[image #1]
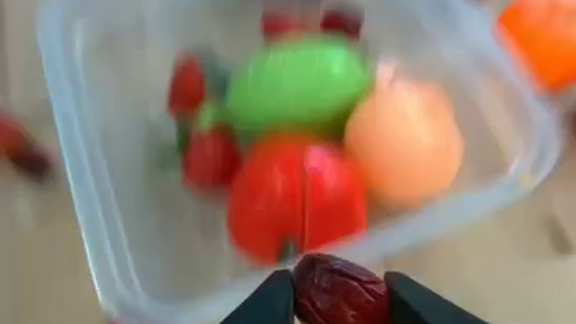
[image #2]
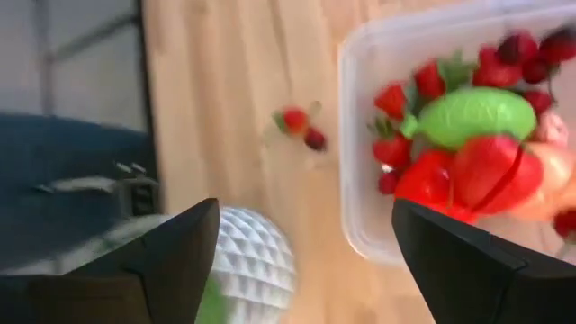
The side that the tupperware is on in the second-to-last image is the left.
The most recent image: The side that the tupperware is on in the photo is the right.
